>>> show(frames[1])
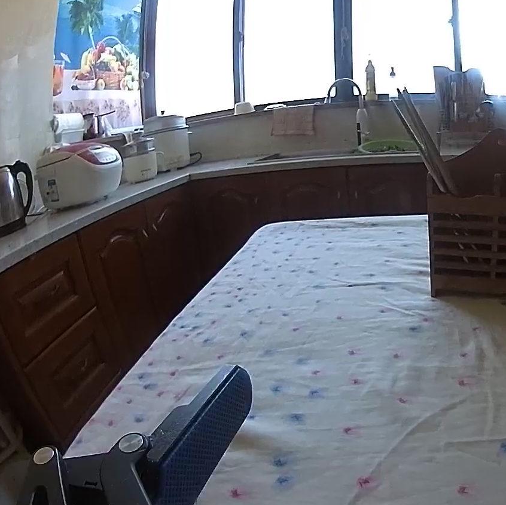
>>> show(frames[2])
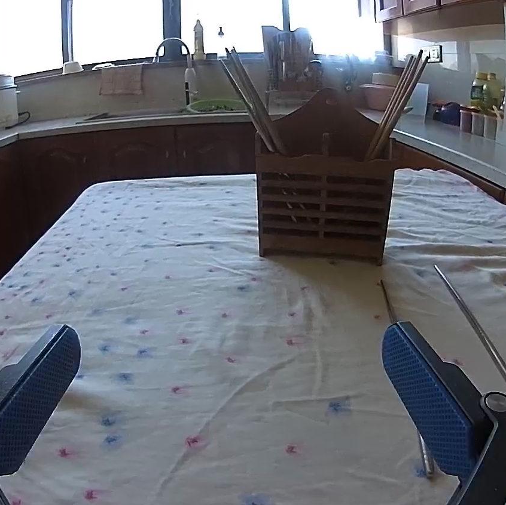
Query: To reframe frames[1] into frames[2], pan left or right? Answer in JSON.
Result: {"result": "right"}
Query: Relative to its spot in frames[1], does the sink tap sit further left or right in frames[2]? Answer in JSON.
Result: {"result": "left"}
